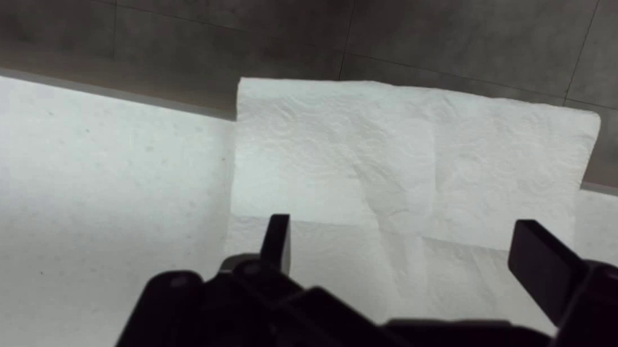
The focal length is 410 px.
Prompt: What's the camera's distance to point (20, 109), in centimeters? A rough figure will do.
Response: Its depth is about 27 cm.

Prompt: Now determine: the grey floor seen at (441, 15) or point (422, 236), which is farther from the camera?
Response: The grey floor seen at (441, 15) lies farther out.

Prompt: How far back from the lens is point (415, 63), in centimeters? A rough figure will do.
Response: 109 cm, roughly.

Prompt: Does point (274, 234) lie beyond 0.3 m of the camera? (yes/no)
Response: no

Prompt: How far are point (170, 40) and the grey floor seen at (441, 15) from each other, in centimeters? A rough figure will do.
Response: That's roughly 71 cm.

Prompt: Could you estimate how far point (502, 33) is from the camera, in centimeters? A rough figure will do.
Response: About 106 cm from the camera.

